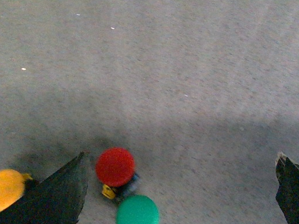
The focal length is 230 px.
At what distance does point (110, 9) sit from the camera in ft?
1.497

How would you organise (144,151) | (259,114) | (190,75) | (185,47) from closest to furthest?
(144,151) < (259,114) < (190,75) < (185,47)

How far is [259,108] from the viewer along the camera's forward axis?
1.050 feet

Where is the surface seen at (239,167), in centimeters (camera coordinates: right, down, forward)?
(10.8, 6.6, 27.0)

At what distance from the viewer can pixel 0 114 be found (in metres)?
0.317

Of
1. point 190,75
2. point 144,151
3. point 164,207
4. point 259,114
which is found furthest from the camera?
point 190,75

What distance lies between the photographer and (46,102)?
0.329 meters

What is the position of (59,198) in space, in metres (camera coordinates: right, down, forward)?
(-0.029, 0.028, 0.076)

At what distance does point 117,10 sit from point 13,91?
0.243m

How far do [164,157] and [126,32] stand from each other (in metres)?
0.249

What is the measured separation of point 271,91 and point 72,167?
332 millimetres

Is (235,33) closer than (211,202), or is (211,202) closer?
(211,202)

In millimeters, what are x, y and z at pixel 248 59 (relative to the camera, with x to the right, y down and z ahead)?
(163, -87, 375)

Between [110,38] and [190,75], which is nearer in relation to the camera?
[190,75]

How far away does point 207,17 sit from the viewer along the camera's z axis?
438 millimetres

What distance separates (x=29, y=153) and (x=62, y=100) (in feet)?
0.274

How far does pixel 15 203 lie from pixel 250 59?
38.7 cm

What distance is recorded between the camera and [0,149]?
0.942 ft

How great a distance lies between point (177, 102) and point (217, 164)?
10.2 cm

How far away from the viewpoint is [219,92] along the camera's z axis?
33.7cm

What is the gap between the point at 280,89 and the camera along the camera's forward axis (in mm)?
339

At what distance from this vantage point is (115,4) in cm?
46.5

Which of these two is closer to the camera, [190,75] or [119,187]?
[119,187]
